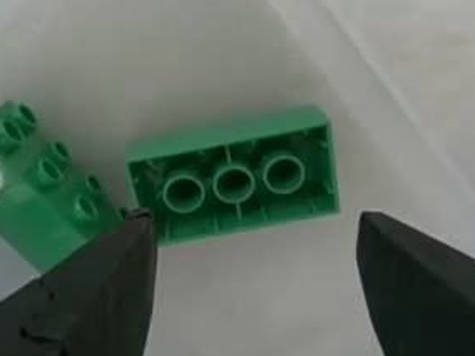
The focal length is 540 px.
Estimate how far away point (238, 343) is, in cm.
22.4
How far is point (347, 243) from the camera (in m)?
0.210
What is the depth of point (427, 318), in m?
0.079
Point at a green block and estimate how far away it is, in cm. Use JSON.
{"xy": [226, 178], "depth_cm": 17.6}
